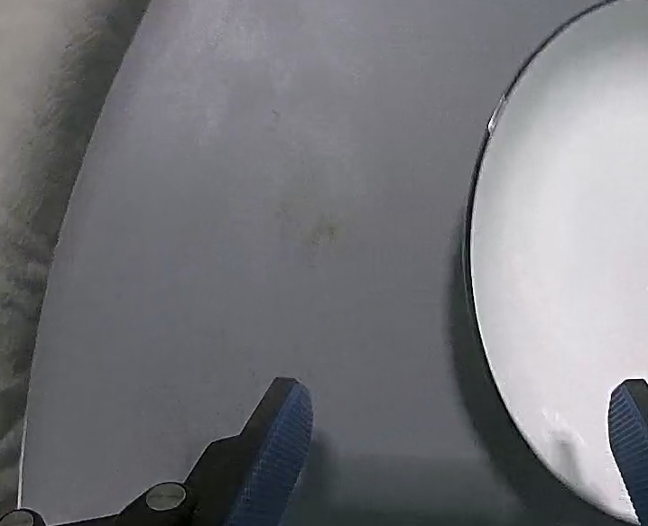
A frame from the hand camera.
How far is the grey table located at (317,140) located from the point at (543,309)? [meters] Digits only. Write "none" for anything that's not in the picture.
0.082
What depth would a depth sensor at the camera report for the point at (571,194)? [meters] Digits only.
0.150
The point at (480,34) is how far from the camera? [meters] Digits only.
0.164
